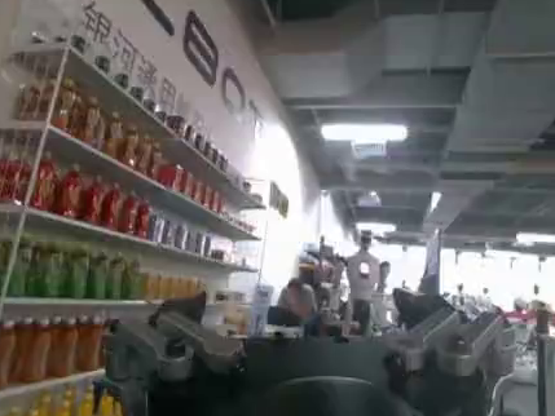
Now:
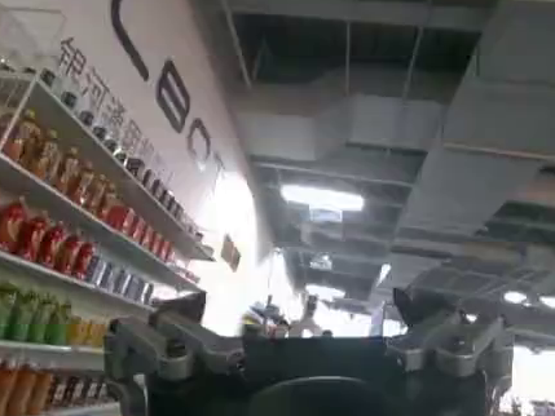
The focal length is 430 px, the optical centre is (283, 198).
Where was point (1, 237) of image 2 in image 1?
[66, 205]
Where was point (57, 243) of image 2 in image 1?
[116, 206]
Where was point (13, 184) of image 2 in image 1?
[67, 153]
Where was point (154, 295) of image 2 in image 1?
[212, 247]
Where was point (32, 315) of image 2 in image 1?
[107, 275]
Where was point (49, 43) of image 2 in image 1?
[74, 9]
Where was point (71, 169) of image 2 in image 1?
[117, 133]
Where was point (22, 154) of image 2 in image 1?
[69, 124]
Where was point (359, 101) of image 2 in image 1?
[391, 24]
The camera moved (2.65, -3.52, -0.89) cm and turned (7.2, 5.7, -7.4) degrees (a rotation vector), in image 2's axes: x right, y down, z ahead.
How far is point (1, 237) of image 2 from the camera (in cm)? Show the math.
In image 1: (66, 205)
Lens distortion: small
Without the rotation = (66, 205) rotated by (-7.2, -5.7, 7.4) degrees = (5, 228)
Disparity in y = 228 − 237 = -9 px, too small to triangulate
Depth ≈ 161.9 cm
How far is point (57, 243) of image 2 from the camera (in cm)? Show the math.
In image 1: (116, 206)
Lens distortion: small
Without the rotation = (116, 206) rotated by (-7.2, -5.7, 7.4) degrees = (60, 236)
Disparity in y = 236 − 243 = -7 px, too small to triangulate
Depth ≈ 189.5 cm
